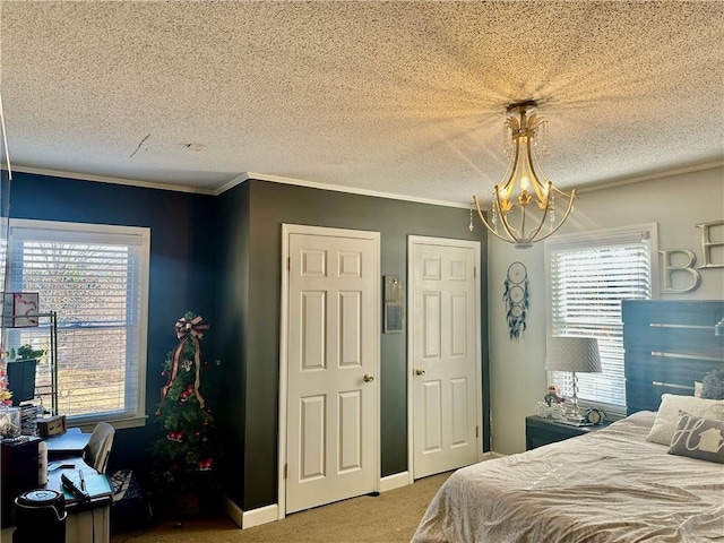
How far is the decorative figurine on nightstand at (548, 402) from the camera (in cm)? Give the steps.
Endpoints: (551, 384), (551, 417)
Real span ≈ 26.4 cm
Span in the image = 417 − 384 = 33 px
Focal length ≈ 500 px
Distance from the camera = focal length × real span ÷ span in the image = 500 × 26.4 ÷ 33 = 400.0 cm
